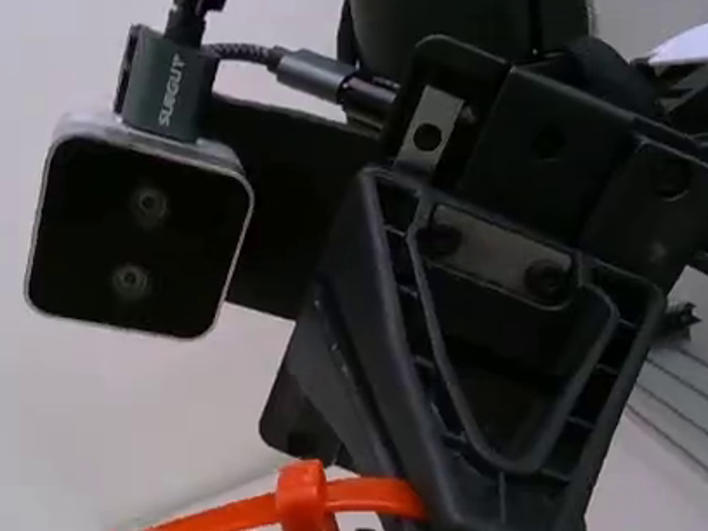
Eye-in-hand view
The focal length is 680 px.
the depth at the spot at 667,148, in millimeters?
About 130 mm.
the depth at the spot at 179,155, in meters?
The depth is 0.138 m.
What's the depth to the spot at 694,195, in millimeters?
The camera is 129 mm from the spot at 694,195.
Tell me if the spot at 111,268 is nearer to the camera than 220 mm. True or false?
True.
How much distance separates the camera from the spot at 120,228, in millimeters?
The spot at 120,228 sits about 138 mm away.
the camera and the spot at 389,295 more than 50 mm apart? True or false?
True.
